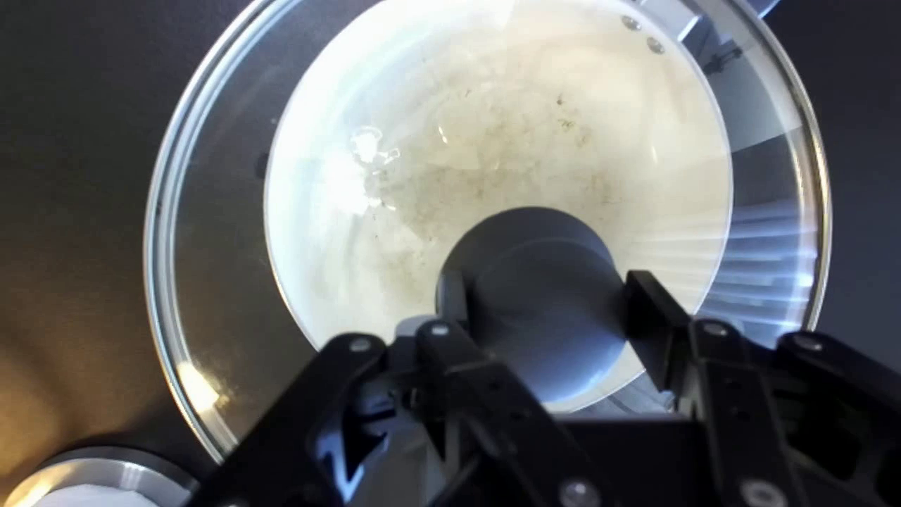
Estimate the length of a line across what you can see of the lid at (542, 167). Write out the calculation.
Real size ≈ 25.5 cm
Endpoints: (145, 249), (810, 112)
Size in the image = √((810 − 145)² + (249 − 112)²) = 679 px
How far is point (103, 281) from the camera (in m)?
0.360
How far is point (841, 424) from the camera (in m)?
0.111
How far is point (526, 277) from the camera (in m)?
0.157
